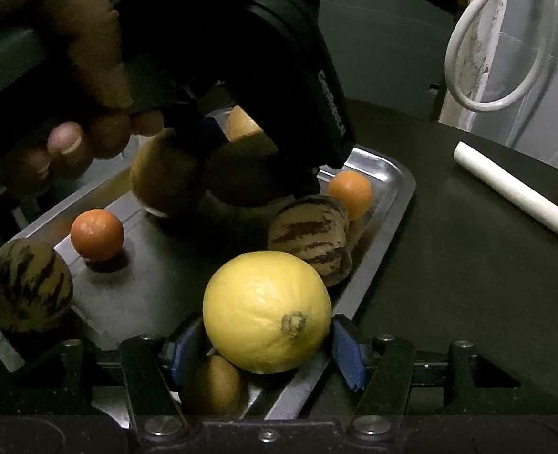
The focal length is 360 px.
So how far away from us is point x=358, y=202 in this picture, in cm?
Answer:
I'd say 23.7 cm.
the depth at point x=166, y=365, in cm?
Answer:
9.5 cm from the camera.
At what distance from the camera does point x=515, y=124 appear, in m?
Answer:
The camera is 0.585 m from point x=515, y=124.
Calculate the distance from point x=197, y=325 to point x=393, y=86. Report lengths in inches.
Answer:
approx 41.5 in
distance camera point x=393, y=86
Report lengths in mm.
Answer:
About 993 mm from the camera.
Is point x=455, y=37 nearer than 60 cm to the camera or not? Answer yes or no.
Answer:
yes
